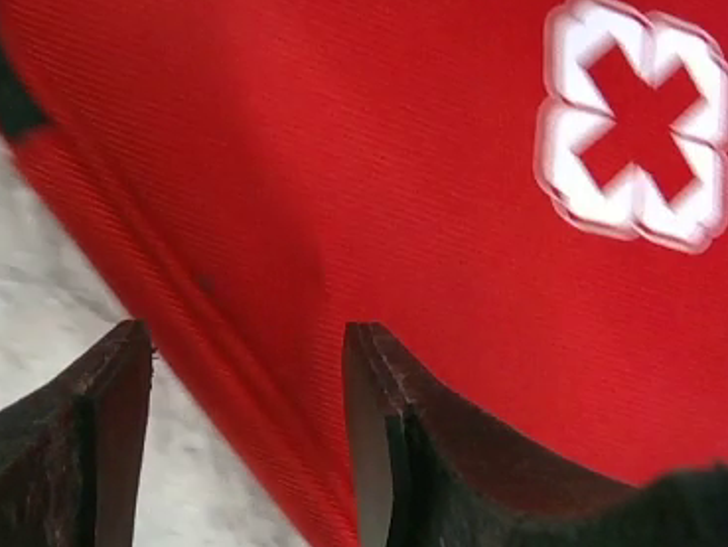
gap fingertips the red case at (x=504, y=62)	8.5cm
